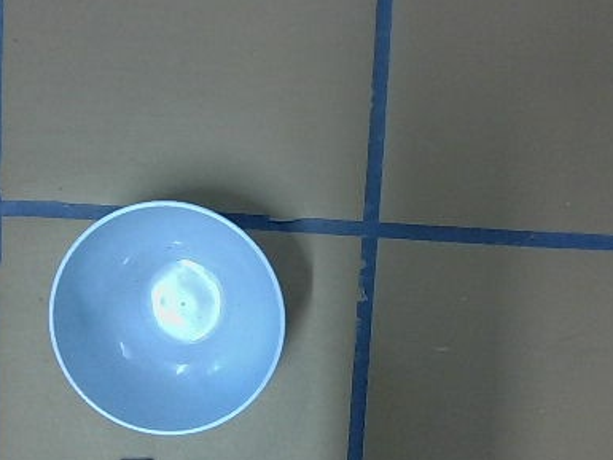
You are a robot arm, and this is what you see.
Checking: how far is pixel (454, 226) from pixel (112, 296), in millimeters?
roughly 219 mm
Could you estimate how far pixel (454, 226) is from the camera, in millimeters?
Roughly 468 mm from the viewpoint.
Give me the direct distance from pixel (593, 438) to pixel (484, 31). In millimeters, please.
~268 mm
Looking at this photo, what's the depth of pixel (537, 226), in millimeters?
Approximately 467 mm.
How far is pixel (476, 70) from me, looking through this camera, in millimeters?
460 mm or so.
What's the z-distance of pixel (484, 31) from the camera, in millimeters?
That's 457 mm.
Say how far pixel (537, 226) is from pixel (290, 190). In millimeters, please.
roughly 157 mm
